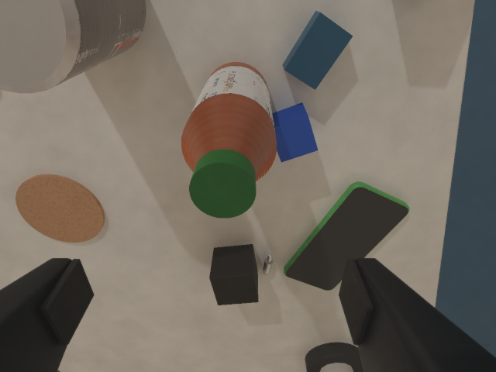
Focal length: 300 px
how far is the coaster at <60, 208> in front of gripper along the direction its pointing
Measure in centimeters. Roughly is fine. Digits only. 20
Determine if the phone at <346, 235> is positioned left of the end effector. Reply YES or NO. NO
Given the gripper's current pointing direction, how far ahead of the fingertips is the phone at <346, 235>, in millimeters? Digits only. 190
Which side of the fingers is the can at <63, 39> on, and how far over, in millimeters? left 72
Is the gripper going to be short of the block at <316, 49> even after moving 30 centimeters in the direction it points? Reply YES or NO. NO
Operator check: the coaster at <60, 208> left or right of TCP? left
